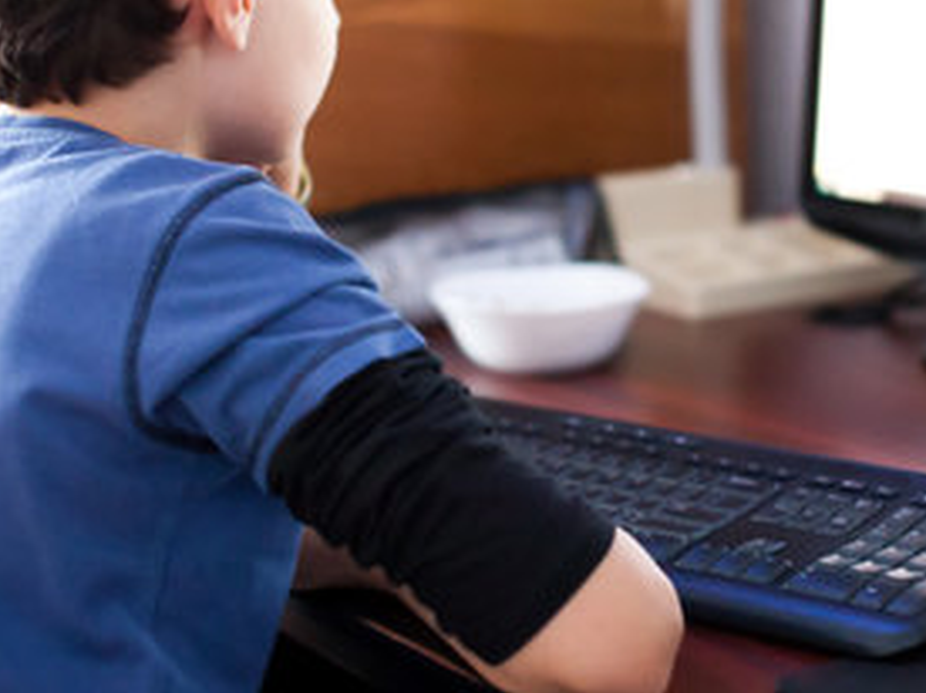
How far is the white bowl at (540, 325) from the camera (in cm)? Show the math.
Edges: (431, 303), (649, 288)
Real span ≈ 15.1 cm
Apparent span = √((649 - 431)² + (303 - 288)²) = 219 px
Focal length ≈ 1870 px
Distance = focal length × real span / apparent span = 1870 × 15.1 / 219 = 128.9 cm
